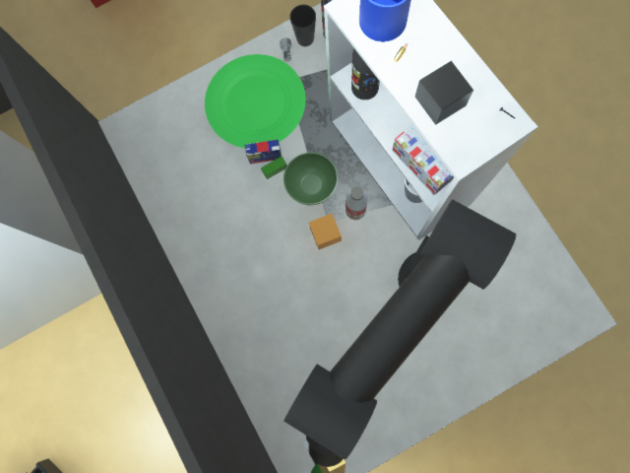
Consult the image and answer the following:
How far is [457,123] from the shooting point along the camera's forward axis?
0.952 m

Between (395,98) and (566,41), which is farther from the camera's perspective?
(566,41)

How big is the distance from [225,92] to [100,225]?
63.1cm

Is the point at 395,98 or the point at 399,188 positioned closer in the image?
the point at 395,98

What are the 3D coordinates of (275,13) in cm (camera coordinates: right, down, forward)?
(-17.7, -98.9, 252.5)

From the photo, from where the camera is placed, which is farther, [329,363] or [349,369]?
[329,363]

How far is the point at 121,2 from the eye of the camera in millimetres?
2573

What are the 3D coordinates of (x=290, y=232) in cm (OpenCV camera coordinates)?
(-6.1, -1.1, 144.3)

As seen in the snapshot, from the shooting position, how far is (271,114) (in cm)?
150.5

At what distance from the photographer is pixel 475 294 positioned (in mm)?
1390

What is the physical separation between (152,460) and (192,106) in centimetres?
139.0

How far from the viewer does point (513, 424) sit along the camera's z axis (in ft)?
6.991

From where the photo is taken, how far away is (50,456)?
2.186 meters

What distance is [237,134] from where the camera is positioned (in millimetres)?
1491

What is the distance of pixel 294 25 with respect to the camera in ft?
4.737

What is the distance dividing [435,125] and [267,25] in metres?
1.780

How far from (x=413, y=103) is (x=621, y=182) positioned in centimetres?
171.1
